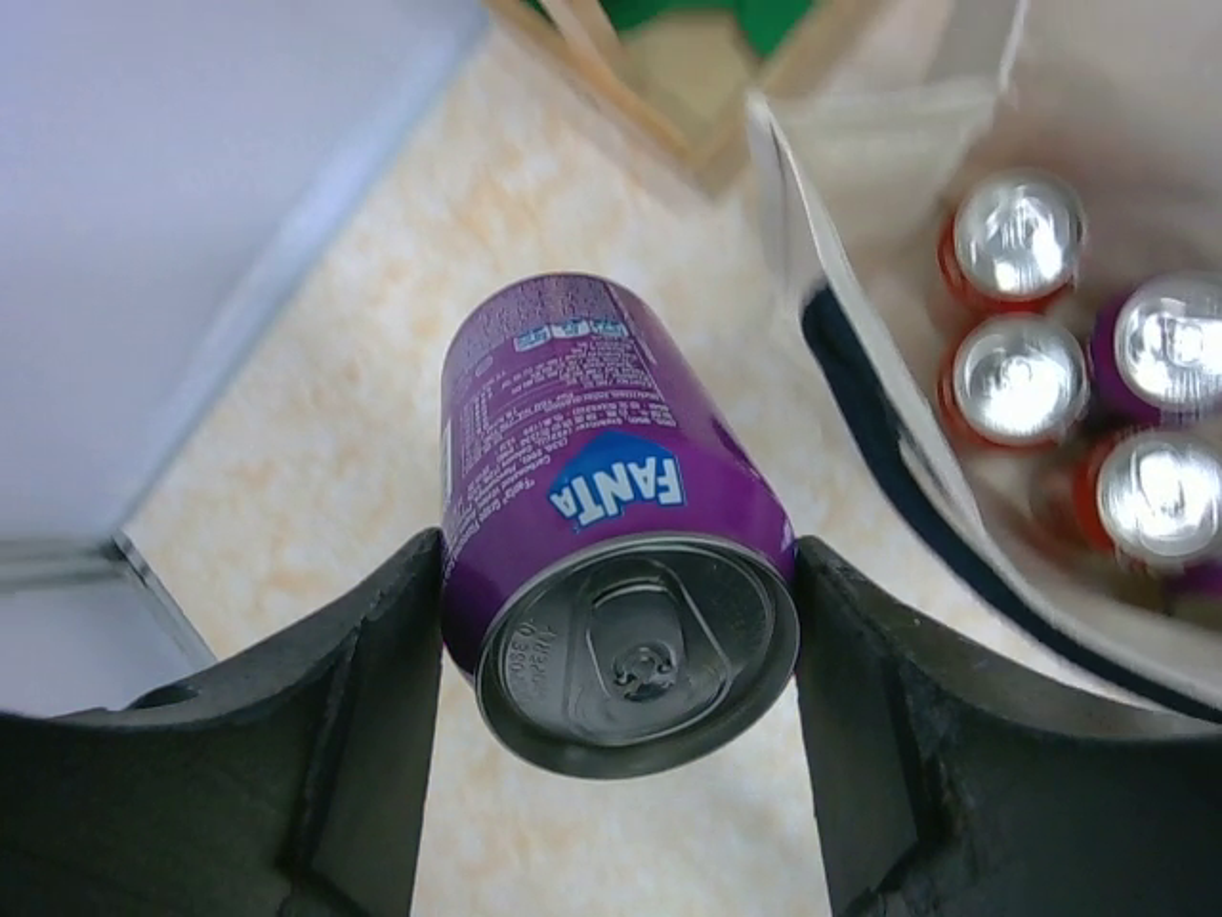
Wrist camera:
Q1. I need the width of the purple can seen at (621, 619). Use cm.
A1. 6.1

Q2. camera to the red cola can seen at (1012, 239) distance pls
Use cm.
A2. 33.5

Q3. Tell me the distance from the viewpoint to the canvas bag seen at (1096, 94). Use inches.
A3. 12.1

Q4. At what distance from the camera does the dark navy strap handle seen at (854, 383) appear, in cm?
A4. 24.3

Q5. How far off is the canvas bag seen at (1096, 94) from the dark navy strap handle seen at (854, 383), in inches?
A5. 7.4

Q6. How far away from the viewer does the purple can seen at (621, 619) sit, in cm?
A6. 11.9

